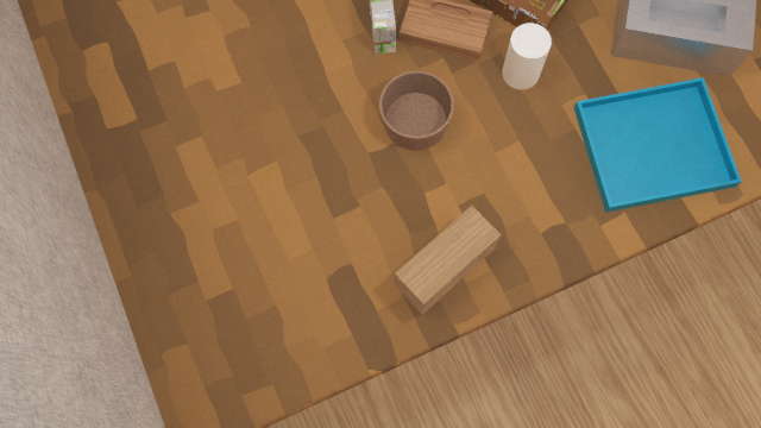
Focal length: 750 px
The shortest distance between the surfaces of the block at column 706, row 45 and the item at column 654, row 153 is 18 millimeters.
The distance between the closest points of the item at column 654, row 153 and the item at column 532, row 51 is 52 millimeters.
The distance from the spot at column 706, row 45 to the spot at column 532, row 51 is 196 millimeters.
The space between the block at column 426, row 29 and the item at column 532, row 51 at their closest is 29 millimeters.
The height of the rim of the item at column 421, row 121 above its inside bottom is 40 millimeters.
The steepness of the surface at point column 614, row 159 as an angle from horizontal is 0°.
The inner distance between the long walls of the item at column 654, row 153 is 121 millimeters.
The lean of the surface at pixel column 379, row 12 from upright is 90°.
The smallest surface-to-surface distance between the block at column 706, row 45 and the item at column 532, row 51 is 87 millimeters.
